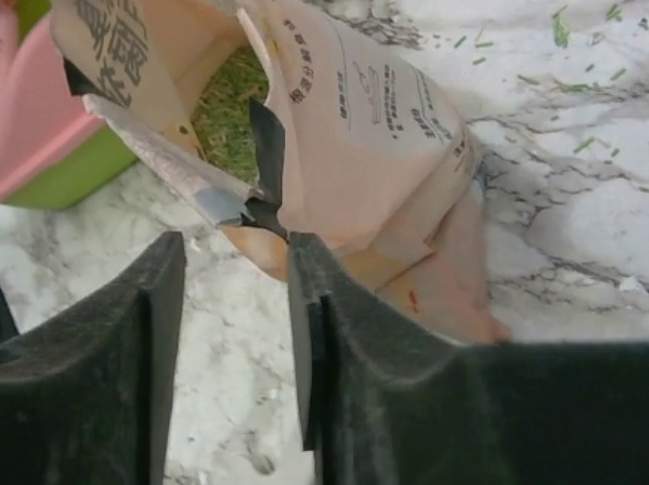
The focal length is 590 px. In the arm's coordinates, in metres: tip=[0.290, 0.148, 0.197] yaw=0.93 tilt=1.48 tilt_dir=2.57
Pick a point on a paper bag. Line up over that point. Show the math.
Paper bag: pixel (369, 157)
Spot straight below the gripper: (475, 377)
Error right in the image ≈ 0.022 m, after correcting for the viewing angle (in raw pixels, the point is left of the landing spot)
Error up in the image ≈ 0.040 m
Image right, in the arm's axes = (cos(yaw), sin(yaw)) = (cos(0.93), sin(0.93)) = (0.598, 0.802)
Image up, in the arm's axes = (-sin(yaw), cos(yaw)) = (-0.802, 0.598)
Move = error right × image right + error up × image up = 0.022 × (0.598, 0.802) + 0.040 × (-0.802, 0.598) = (-0.019, 0.042) m
Target = tip + move = (0.290, 0.148) + (-0.019, 0.042) = (0.271, 0.190) m
Length of the move = √((-0.019)² + 0.042²) = 0.046 m
Lined up before the move (within 0.02 m)? 0.046 ≥ 0.02, so no
